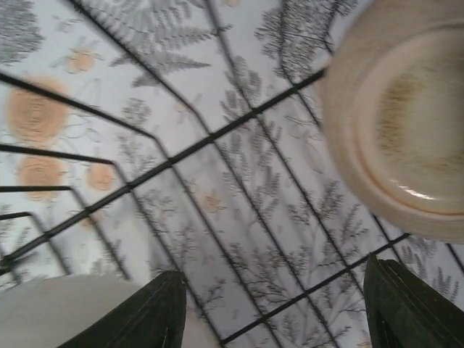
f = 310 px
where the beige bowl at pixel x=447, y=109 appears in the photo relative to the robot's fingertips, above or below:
above
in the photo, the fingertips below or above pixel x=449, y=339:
above
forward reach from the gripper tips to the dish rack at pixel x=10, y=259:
7.6cm
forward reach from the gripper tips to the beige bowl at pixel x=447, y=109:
1.2cm
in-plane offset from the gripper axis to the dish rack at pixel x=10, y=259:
left: 16.4cm and down: 5.7cm
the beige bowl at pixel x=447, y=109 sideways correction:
right: 4.6cm
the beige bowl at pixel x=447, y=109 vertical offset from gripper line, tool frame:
up: 5.2cm
